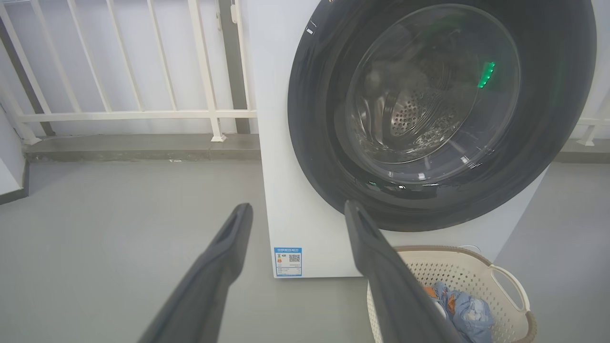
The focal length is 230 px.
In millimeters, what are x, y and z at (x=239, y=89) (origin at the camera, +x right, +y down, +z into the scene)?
(-359, -508, 1248)

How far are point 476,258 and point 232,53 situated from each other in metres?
1.286

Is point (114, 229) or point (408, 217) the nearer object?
point (408, 217)

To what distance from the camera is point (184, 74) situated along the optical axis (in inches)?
46.43

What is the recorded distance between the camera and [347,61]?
0.354m

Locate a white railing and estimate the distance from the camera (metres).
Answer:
(147,116), 1.246 metres

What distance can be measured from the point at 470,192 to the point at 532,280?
459mm

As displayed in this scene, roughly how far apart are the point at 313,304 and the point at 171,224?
584 mm

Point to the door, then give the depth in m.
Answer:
(315, 109), 0.373 m

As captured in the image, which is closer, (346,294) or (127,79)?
(346,294)

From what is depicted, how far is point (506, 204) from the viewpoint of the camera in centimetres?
50.8

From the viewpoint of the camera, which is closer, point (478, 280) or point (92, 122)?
point (478, 280)

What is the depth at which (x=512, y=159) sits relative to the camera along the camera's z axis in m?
0.413

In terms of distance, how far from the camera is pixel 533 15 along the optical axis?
30.3 centimetres

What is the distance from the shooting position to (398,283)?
0.066m

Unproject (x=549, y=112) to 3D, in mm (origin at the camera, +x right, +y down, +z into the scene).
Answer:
(406, -118, 368)

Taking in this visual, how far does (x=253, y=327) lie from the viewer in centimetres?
52.9

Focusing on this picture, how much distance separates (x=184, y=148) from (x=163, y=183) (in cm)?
26.2

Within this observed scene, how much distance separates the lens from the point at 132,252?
71.5 centimetres
